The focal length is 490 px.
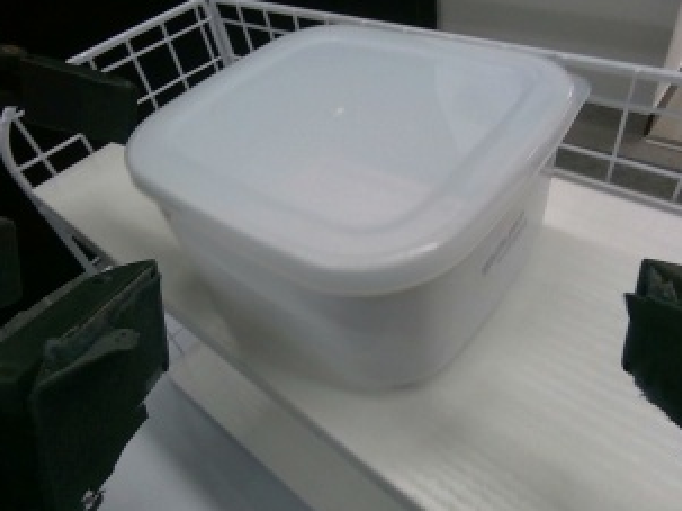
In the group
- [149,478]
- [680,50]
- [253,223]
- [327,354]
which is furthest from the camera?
[680,50]

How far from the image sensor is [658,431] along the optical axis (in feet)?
0.439

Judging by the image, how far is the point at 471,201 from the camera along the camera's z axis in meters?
0.118

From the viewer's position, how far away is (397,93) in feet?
0.526

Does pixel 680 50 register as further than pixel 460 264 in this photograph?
Yes

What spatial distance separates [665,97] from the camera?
1.500 meters

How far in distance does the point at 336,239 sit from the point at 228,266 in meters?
0.054

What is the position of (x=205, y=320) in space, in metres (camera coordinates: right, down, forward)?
(-0.052, 0.025, 0.190)

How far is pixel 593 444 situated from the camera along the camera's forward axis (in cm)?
13.4

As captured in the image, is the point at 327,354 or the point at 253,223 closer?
the point at 253,223

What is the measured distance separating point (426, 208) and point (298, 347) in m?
0.074

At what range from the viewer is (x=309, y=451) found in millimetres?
339

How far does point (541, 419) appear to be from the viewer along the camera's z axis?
141 millimetres

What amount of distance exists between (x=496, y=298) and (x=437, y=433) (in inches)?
1.96

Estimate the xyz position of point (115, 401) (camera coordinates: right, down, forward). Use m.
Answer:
(-0.032, 0.021, 0.072)

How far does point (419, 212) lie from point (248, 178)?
51 mm

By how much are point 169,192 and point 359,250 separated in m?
0.064

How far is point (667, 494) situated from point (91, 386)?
0.449ft

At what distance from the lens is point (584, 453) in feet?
0.435

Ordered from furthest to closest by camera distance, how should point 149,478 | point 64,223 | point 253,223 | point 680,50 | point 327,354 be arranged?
1. point 680,50
2. point 149,478
3. point 64,223
4. point 327,354
5. point 253,223

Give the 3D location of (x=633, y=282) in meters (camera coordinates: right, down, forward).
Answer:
(0.103, 0.010, 0.169)

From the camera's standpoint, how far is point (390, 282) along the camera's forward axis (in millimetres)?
111

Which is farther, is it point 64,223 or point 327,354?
point 64,223
